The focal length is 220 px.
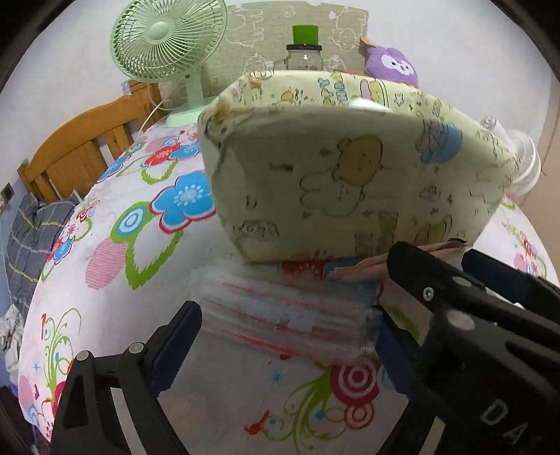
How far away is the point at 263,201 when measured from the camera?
91 millimetres

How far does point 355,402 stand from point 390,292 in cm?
7.2

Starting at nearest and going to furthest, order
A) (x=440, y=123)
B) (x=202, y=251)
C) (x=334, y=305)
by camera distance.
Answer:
(x=440, y=123), (x=334, y=305), (x=202, y=251)

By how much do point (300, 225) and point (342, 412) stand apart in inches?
3.96

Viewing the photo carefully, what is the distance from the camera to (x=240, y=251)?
12.7 cm

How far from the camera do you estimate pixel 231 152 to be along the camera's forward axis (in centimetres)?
7.0

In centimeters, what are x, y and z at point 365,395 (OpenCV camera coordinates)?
(4.4, 8.0, 8.7)

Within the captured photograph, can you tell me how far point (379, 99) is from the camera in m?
0.169

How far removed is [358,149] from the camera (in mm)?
71

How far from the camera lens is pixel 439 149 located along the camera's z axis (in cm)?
6.8

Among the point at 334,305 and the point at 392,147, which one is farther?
the point at 334,305

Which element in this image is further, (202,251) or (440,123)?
(202,251)

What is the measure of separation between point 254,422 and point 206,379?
35 mm

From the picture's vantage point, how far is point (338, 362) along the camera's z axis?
101mm

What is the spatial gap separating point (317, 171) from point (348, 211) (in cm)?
2.9

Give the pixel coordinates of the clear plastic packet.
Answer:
(291, 314)

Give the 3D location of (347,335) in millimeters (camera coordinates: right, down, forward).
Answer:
(36, 51, 110)

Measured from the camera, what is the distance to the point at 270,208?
94 mm
